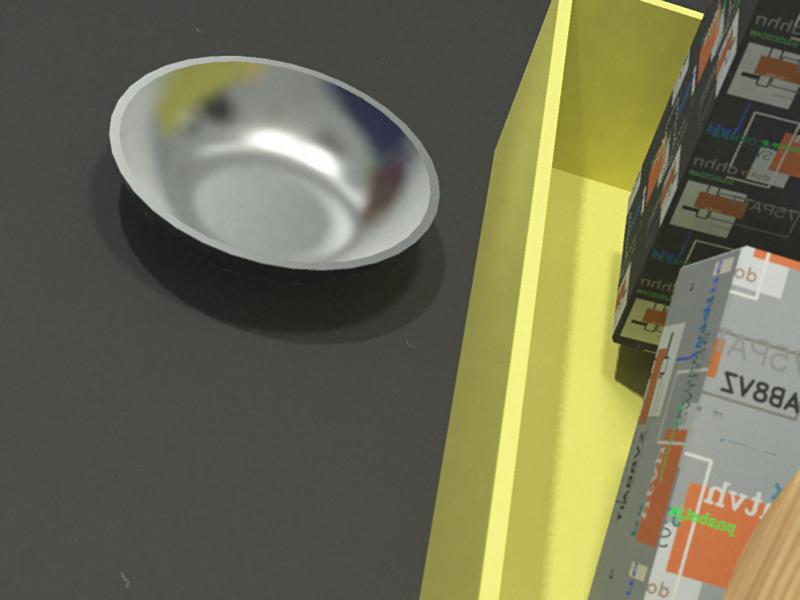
camera to the bowl near column 272, row 168 distance pls
No need to be exact. Say it as you would aloud.
five hundred eighty-one millimetres

Which sits in front relative to the camera, point column 466, row 393 or point column 662, row 549?
point column 662, row 549

Estimate the camera's range to point column 689, row 82. No need to be exact. Say it as you would aloud.
five hundred fifteen millimetres

Say whether point column 415, row 515 sits closer to the lens than point column 640, row 148 does. Reply YES or NO.
YES

What's the camera's distance to point column 478, row 435? No need to be exact. Say it as you would aloud.
four hundred fifty millimetres

How far apart, point to point, are the bowl near column 272, row 168 and point column 689, row 82? No need to be exact. Say it as you would aloud.
one hundred forty-two millimetres

